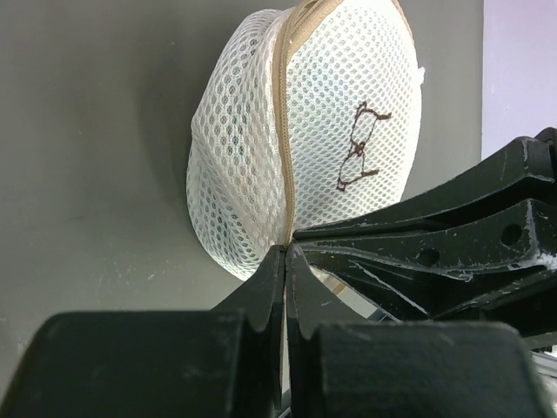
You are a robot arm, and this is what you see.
Which of the point at x=137, y=384 and the point at x=77, y=119 is the camera farther from?
the point at x=77, y=119
What's the 3D distance the point at x=247, y=47 to the point at x=137, y=384?
14.7 cm
From the camera's viewpoint, is the point at x=247, y=47 closer in than the point at x=520, y=30?
yes
